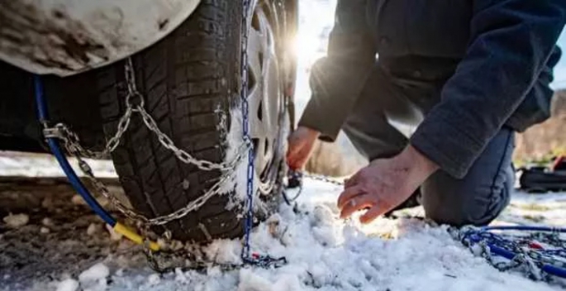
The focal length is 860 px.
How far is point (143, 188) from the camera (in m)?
1.246
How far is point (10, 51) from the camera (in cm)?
111.3
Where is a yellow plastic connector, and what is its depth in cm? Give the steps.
Pixel: (134, 236)
Opposite edges: (114, 226), (159, 250)
Span in the image = √((159 − 114)² + (250 − 226)²) = 51 px
Actual span ≈ 7.6 cm
Distance from the camera = focal length × actual span / span in the image = 860 × 7.6 / 51 = 128.2 cm
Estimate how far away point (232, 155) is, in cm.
126.5
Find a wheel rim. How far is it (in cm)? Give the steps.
Pixel: (264, 99)
Opposite edges: (259, 5), (269, 192)
Span in the image = √((269 − 259)² + (192 − 5)²) = 187 px
Actual span ≈ 32.9 cm
Distance from the camera = focal length × actual span / span in the image = 860 × 32.9 / 187 = 151.3 cm
